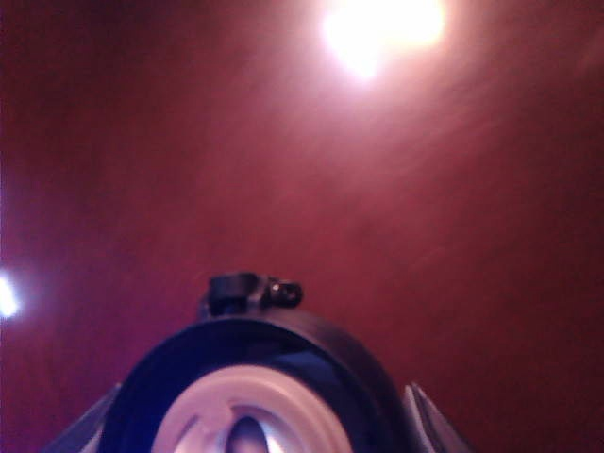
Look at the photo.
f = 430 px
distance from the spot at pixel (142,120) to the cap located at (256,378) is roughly 106 mm
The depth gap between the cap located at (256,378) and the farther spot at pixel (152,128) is 65 mm.
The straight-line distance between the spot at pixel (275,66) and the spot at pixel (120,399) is 113 mm.
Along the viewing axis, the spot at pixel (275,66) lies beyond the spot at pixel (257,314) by 60 mm.
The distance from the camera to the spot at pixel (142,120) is 152 mm.
